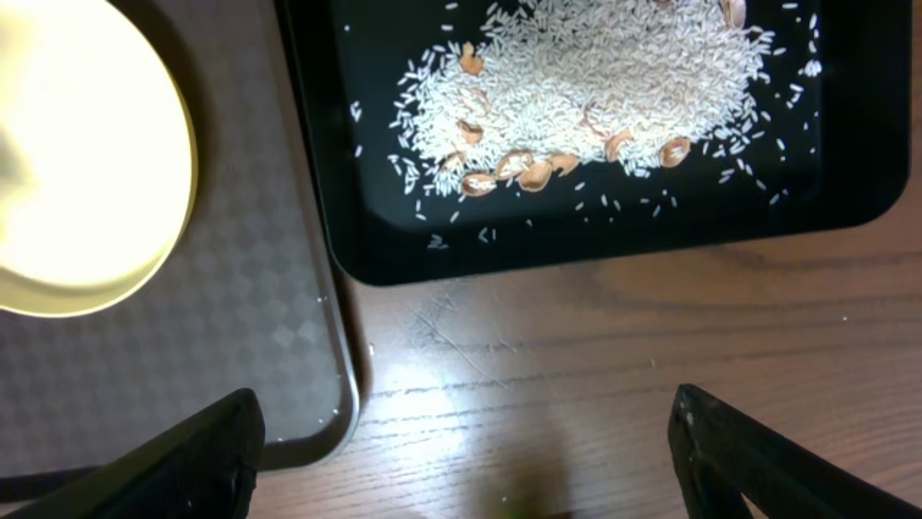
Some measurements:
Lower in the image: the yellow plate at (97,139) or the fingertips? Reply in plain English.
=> The fingertips are lower in the image.
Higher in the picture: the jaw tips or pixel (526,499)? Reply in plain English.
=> The jaw tips are higher in the picture.
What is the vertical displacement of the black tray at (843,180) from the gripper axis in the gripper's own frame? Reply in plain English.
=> Approximately 0.5cm up.
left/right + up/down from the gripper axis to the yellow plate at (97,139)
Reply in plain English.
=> The gripper should go 21.0cm to the left and 2.2cm up.
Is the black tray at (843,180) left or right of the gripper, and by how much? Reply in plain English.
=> Estimate: 20.6cm to the right.
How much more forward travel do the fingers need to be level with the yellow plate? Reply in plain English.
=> Roughly 20.0cm.
